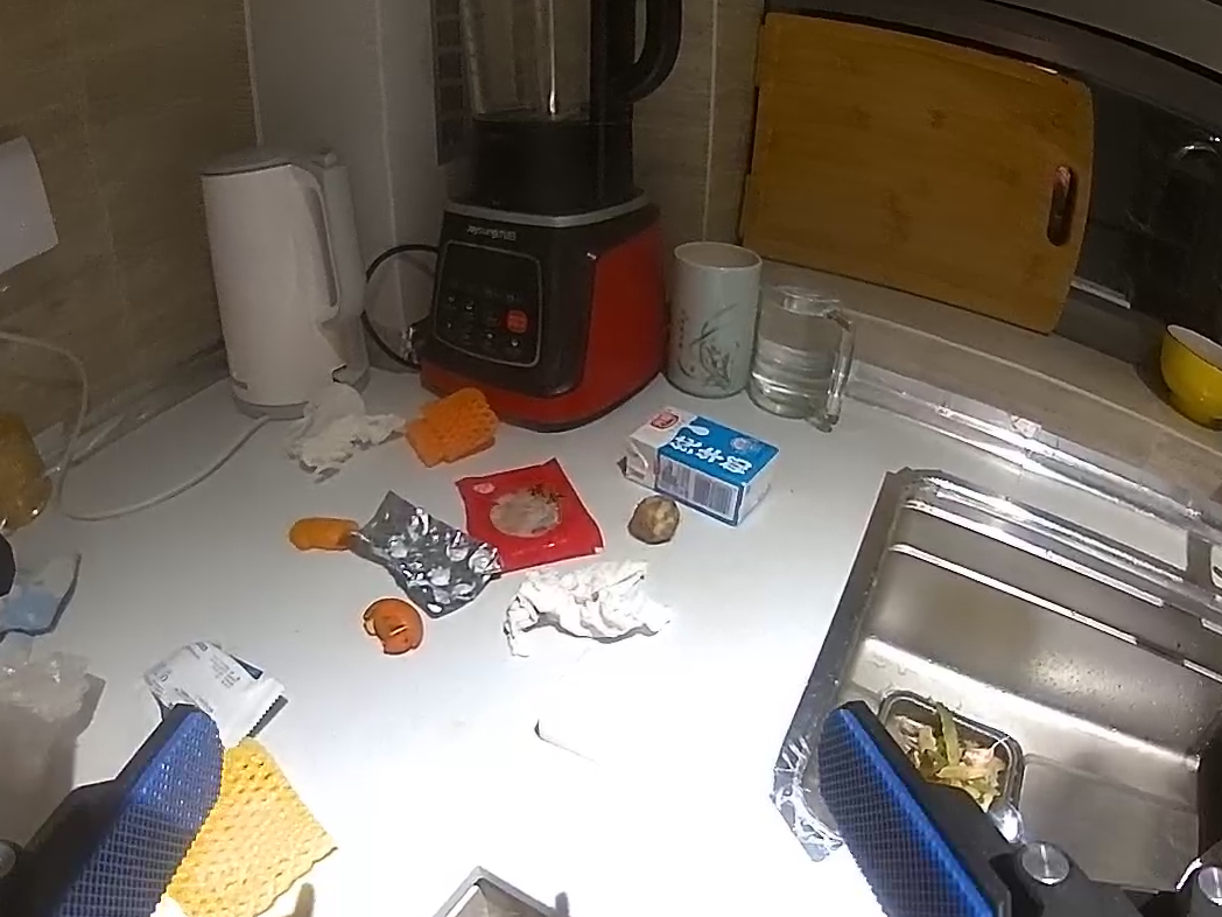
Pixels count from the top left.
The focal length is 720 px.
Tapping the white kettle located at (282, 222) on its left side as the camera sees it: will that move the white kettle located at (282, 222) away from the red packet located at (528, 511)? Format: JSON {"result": "no"}
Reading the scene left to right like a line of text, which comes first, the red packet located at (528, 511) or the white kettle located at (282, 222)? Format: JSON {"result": "the white kettle"}
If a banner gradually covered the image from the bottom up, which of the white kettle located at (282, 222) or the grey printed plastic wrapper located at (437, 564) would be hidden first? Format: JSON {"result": "the grey printed plastic wrapper"}
